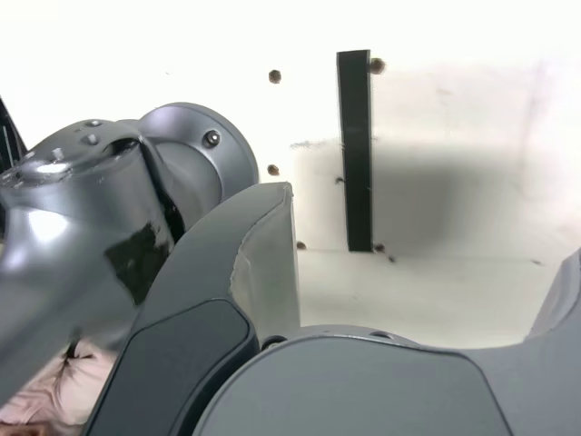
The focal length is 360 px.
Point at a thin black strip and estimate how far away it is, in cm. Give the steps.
Location: (355, 150)
Opposite edges: (353, 51), (356, 252)
Apparent span = √((356 - 353)² + (252 - 51)²) = 201 px
Actual span ≈ 14.8 cm
Depth = focal length · actual span / apparent span = 360 · 14.8 / 201 = 26.5 cm
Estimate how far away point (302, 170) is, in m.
0.260
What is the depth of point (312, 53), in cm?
21.7
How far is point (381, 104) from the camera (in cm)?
22.3
